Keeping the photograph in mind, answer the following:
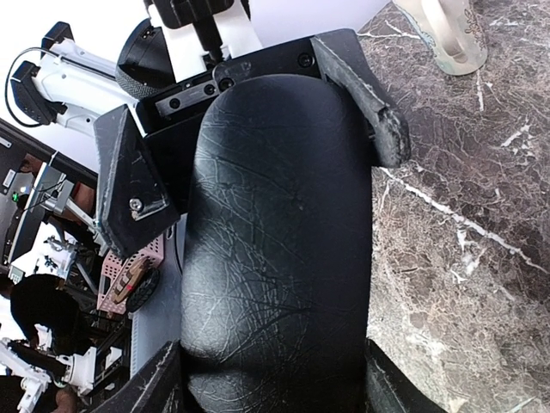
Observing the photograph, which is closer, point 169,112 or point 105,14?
point 169,112

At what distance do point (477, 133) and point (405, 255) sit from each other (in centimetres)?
15.2

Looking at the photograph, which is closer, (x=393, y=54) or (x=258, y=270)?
(x=258, y=270)

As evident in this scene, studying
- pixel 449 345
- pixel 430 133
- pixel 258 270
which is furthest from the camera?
pixel 430 133

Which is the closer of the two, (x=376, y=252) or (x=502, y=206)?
(x=502, y=206)

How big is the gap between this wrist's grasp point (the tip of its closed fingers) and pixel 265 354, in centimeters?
2.0

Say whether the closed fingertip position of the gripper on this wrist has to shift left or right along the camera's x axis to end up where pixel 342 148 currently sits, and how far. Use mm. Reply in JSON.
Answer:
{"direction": "right", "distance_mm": 24}

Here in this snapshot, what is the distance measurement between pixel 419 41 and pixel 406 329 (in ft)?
1.345

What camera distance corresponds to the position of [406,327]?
0.230 metres

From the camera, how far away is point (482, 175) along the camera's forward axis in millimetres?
231

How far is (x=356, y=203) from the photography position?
0.087 metres

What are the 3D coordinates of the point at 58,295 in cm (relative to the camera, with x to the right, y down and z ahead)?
(-182.8, 77.2, 205.6)

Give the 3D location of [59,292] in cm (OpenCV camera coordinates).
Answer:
(-183.0, 75.6, 208.7)

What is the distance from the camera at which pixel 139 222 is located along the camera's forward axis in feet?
0.363

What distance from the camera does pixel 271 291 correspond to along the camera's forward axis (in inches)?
3.13

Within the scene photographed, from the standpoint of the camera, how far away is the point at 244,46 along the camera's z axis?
6.19 inches

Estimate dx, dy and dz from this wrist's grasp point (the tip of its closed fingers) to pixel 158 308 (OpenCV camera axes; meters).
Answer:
(-0.240, 0.172, 0.504)

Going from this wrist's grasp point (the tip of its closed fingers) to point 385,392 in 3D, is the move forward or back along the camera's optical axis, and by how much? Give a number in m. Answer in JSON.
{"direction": "back", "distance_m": 0.028}

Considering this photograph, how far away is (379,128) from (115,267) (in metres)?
0.912

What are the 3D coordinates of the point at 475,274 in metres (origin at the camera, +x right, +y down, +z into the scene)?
(0.177, 0.057, 0.203)

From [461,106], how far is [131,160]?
340 mm

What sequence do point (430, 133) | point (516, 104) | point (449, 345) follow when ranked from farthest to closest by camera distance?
point (430, 133)
point (516, 104)
point (449, 345)

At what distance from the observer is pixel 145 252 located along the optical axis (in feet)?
2.110

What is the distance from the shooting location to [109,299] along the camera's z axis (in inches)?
26.88

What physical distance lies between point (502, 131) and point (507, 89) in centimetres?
6.0

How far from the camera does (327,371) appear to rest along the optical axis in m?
0.075

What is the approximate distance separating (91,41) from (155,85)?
47.0cm
